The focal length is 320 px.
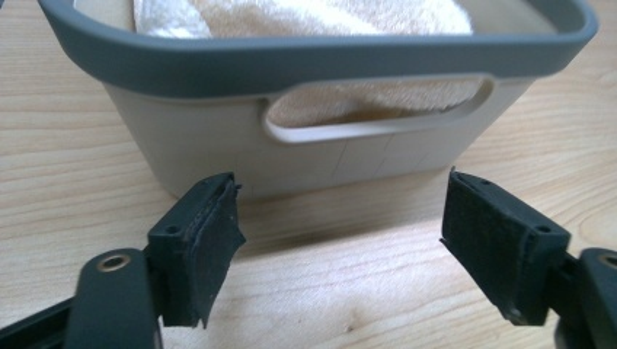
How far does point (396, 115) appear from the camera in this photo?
12.5cm

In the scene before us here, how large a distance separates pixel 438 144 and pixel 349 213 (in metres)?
0.05

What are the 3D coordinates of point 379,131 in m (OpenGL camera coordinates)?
(0.028, 0.016, -0.123)

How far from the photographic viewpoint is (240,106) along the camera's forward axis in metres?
0.09

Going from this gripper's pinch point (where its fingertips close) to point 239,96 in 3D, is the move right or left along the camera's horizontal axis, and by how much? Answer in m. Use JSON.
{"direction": "left", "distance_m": 0.029}

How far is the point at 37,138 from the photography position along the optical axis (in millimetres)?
154

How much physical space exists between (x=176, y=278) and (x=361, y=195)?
0.373 ft

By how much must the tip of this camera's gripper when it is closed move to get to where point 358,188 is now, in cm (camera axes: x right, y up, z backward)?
(1.7, -0.1, -5.6)

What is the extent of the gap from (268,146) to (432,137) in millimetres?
75

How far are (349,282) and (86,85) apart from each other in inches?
7.11

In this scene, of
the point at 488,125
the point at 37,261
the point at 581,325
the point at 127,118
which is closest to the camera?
the point at 581,325

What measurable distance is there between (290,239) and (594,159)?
219mm

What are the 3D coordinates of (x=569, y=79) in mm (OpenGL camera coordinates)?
(227, 82, -270)

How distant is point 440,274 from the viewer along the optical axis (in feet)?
0.48

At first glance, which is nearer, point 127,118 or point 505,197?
point 505,197

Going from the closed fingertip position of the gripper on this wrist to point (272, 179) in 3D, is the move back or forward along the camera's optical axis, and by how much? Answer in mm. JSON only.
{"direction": "forward", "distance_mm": 27}

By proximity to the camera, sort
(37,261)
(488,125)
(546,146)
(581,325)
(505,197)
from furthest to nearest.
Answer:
(546,146) > (488,125) > (37,261) > (505,197) > (581,325)

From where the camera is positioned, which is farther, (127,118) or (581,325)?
(127,118)

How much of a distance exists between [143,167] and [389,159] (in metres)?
0.12

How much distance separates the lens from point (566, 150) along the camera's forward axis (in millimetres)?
214

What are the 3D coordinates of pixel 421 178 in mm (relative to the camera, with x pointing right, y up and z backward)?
(65, -2, -179)

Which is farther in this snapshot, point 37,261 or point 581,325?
point 37,261

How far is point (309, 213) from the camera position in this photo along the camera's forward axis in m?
0.15

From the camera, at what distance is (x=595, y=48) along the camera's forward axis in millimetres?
316

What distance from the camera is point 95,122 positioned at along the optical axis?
0.17 m

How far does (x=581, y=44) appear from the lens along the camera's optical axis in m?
0.11

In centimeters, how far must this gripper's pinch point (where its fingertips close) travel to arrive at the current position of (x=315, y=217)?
4.5
